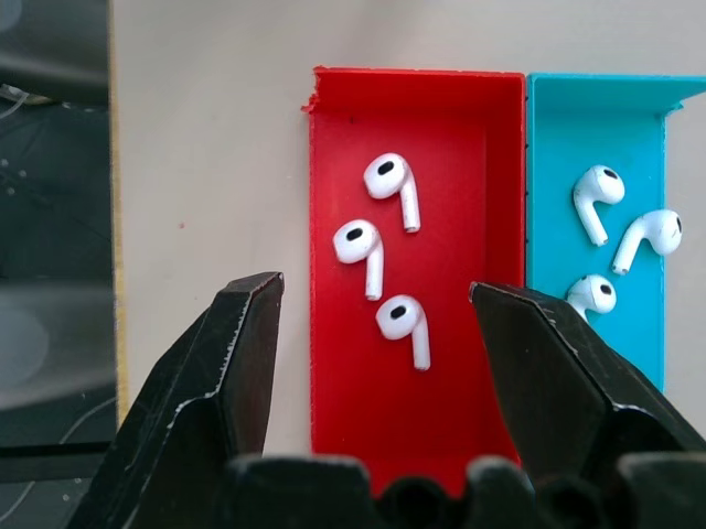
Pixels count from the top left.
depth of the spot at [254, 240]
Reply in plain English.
Roughly 169 millimeters.
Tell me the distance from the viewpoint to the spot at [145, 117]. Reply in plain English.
Looks like 166 millimeters.
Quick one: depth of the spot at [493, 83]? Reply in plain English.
I'd estimate 150 millimeters.
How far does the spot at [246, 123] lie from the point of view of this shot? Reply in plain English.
The depth is 168 millimeters.
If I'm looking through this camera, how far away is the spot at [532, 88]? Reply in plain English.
157 millimeters from the camera.
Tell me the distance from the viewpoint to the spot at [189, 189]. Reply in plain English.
Estimated at 167 millimeters.
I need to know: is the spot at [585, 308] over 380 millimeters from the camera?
No.
